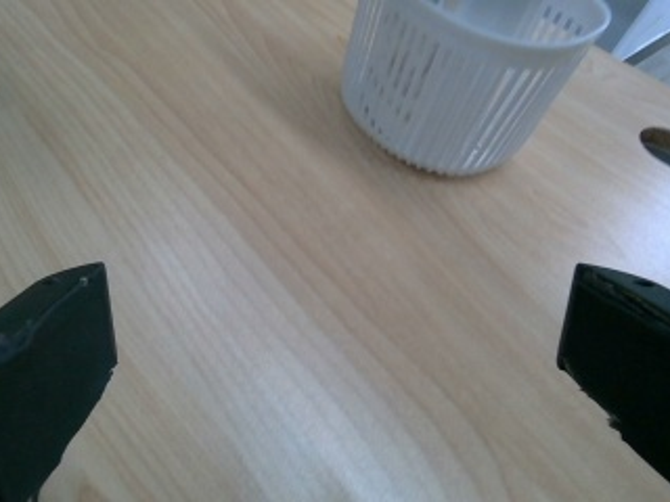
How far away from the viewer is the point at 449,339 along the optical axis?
215mm

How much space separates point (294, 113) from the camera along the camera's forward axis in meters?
0.295

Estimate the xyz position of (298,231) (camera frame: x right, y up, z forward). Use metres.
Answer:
(-0.020, 0.010, 0.237)

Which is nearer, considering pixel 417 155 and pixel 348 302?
pixel 348 302

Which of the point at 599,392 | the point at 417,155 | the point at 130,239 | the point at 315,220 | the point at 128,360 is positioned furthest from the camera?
the point at 417,155

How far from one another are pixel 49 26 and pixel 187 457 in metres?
0.319

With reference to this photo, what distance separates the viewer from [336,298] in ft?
0.711

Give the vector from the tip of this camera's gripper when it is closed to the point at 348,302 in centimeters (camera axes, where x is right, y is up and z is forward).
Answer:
(0.7, -1.6, 10.4)

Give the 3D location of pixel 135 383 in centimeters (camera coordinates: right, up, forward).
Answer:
(-8.0, -5.3, 17.4)

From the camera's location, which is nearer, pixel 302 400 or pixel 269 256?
pixel 302 400

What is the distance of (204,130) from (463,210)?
0.161 m

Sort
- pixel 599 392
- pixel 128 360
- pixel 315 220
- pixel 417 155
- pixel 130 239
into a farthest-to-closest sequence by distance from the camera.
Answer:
1. pixel 417 155
2. pixel 315 220
3. pixel 130 239
4. pixel 128 360
5. pixel 599 392

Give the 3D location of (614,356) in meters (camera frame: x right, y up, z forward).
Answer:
(0.046, -0.017, 0.079)

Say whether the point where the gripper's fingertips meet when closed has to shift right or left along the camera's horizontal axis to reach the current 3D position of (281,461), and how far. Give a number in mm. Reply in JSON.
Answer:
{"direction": "left", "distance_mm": 19}

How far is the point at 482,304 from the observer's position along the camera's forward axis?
0.231 metres

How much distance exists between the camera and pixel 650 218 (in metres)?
0.296

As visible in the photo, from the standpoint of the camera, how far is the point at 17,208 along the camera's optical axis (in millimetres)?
213

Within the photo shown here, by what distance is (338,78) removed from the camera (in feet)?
1.082

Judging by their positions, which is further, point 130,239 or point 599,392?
point 130,239

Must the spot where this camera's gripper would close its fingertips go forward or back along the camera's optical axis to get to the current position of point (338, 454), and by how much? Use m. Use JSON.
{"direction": "forward", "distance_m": 0.062}

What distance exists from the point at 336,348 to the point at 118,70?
0.239 meters

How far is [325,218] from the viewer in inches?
9.66

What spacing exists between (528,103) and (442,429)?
164 mm

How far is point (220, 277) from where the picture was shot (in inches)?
8.31

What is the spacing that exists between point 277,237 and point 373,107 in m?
0.101

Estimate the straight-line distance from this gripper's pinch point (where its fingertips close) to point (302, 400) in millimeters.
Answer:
89
